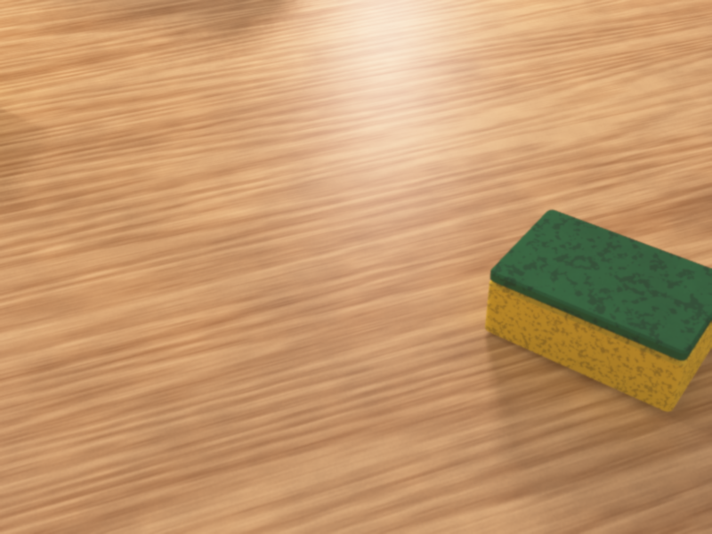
**Question:** Estimate the distance from the camera to the sponge at (604, 307).
**Answer:** About 418 mm

**Question:** Work out how far the surface at (594, 277) is from the camera's viewpoint.
**Answer:** About 434 mm

**Question:** Estimate the distance from the camera to the surface at (493, 287).
**Answer:** About 442 mm

